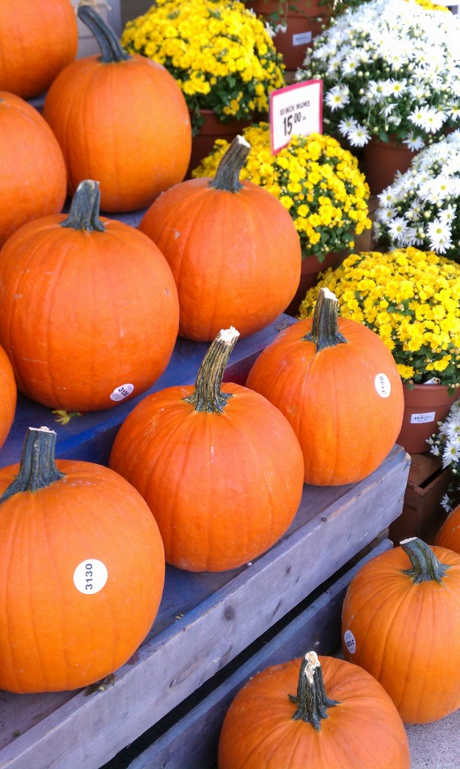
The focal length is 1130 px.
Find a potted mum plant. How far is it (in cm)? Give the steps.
Location: (307, 193)
Edges: (251, 125), (352, 247)
Apparent span = √((352 - 251)² + (247 - 125)²) = 158 px
Real span ≈ 30.1 cm
Distance from the camera = focal length · real span / apparent span = 1130 · 30.1 / 158 = 215.3 cm
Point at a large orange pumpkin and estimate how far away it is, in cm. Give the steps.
Location: (211, 467)
Edges: (211, 345), (239, 564)
Apparent span = √((239 - 211)² + (564 - 345)²) = 221 px
Real span ≈ 30.3 cm
Distance from the camera = focal length · real span / apparent span = 1130 · 30.3 / 221 = 154.9 cm
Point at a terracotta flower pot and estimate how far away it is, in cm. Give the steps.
Location: (211, 135)
Edges: (186, 178), (231, 120)
Apparent span = √((231 - 186)² + (178 - 120)²) = 73 px
Real span ≈ 14.9 cm
Distance from the camera = focal length · real span / apparent span = 1130 · 14.9 / 73 = 230.6 cm
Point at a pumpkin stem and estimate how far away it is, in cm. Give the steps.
Location: (214, 374)
Edges: (202, 411), (230, 326)
Apparent span = √((230 - 202)² + (411 - 326)²) = 89 px
Real span ≈ 12.1 cm
Distance from the camera = focal length · real span / apparent span = 1130 · 12.1 / 89 = 153.6 cm
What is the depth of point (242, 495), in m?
1.54
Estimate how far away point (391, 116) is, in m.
2.23
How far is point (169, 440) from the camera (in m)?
1.54
